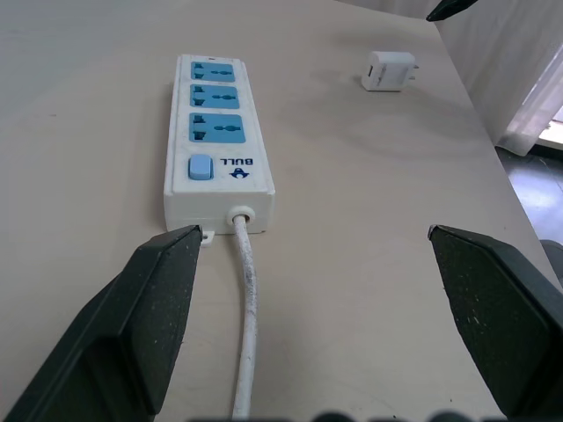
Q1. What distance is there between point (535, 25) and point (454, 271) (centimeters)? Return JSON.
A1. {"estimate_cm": 133.6}

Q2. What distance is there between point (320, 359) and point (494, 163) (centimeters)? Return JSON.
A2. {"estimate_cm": 23.6}

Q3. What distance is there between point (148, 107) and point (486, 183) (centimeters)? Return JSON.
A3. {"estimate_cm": 27.1}

